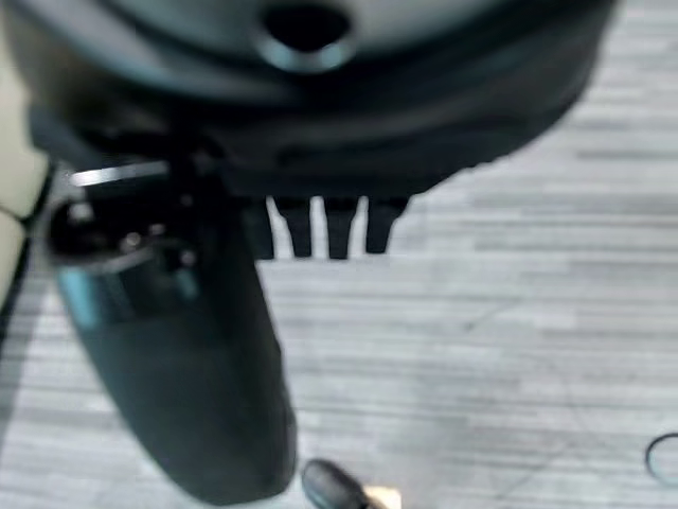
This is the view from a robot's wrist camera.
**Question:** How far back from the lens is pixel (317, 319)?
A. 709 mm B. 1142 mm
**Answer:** A

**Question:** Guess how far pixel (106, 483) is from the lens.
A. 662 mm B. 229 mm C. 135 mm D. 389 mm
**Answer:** A

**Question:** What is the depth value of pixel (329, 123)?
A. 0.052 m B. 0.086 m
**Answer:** A

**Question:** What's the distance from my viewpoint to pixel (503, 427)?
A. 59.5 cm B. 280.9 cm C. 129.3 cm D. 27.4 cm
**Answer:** A

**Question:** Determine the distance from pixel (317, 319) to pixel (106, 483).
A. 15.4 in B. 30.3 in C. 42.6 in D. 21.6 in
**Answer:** D

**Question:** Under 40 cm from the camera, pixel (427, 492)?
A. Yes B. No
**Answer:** B

